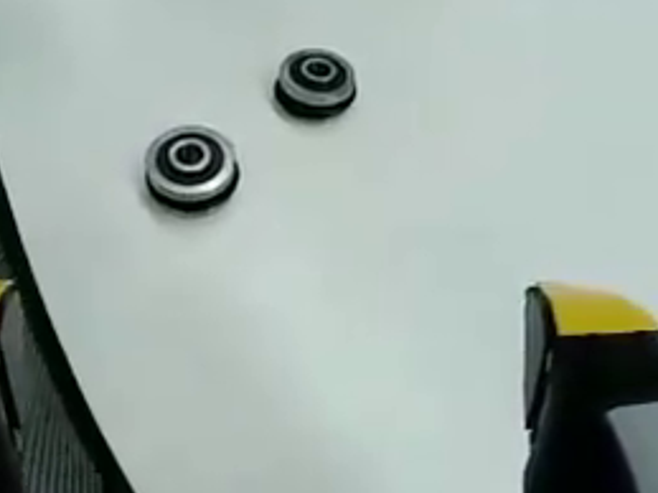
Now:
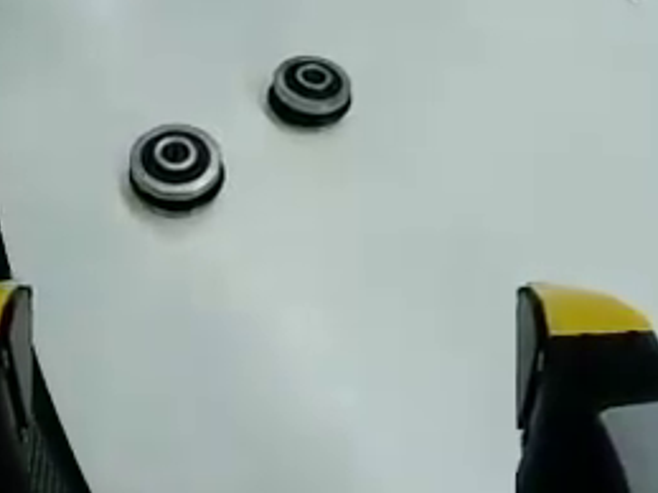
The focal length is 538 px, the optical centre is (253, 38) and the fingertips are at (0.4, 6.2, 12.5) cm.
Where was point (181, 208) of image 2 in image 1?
[197, 208]
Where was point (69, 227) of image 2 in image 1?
[90, 234]
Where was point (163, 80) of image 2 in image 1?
[169, 82]
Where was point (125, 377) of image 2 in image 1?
[157, 379]
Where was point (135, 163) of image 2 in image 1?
[151, 167]
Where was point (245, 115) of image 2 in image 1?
[254, 111]
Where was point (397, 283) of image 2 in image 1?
[412, 269]
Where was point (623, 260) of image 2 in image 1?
[626, 240]
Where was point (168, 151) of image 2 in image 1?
[183, 153]
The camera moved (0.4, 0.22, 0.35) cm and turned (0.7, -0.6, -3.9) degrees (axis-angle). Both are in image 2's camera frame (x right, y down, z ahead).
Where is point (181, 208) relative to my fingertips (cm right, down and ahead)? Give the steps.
Same point in image 1: (197, 208)
Lens distortion: small
Corrected for the turn = (197, 208) rotated by (-0.7, 0.6, 3.9) degrees = (191, 211)
Disparity in x = 191 - 181 = 10 px
Pixels from centre = 191 - 253 = -62 px
Depth = (focal length × move right - pixels from centre × move ahead) / disparity = (538 × 0.4 - (-62) × 0.35) / 10 = (215.2 - (-21.7)) / 10 = 236.9 / 10 = 23.7 cm
Right of the camera ≈ -3.3 cm
Down from the camera ≈ 7.8 cm
From the fingertips = (right, down, depth) - fingertips = (-3.3, 7.8, 23.7) - (0.4, 6.2, 12.5) = (-3.7, 1.6, 11.2) cm
Between the fingers? no
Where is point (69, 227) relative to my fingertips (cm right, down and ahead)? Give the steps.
Same point in image 1: (90, 234)
Lens distortion: large, but it has little effect on this depth
Corrected for the turn = (90, 234) rotated by (-0.7, 0.6, 3.9) degrees = (82, 229)
Disparity in x = 82 - 69 = 13 px
Pixels from centre = 82 - 253 = -171 px
Depth = (focal length × move right - pixels from centre × move ahead) / disparity = (538 × 0.4 - (-171) × 0.35) / 13 = (215.2 - (-59.85)) / 13 = 275.05 / 13 = 21.2 cm
Right of the camera ≈ -7.9 cm
Down from the camera ≈ 8.1 cm
From the fingertips = (right, down, depth) - fingertips = (-7.9, 8.1, 21.2) - (0.4, 6.2, 12.5) = (-8.3, 1.9, 8.7) cm
Between the fingers? no
